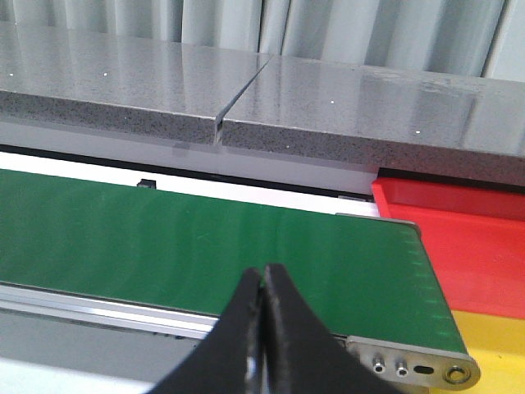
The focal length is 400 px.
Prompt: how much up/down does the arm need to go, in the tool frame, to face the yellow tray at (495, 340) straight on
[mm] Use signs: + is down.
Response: 164

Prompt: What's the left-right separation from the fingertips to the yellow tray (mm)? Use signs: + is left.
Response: -189

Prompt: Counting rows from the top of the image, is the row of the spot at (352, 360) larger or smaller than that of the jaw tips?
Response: larger

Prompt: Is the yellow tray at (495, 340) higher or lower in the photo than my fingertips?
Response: lower

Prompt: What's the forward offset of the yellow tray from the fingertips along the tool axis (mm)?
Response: 173

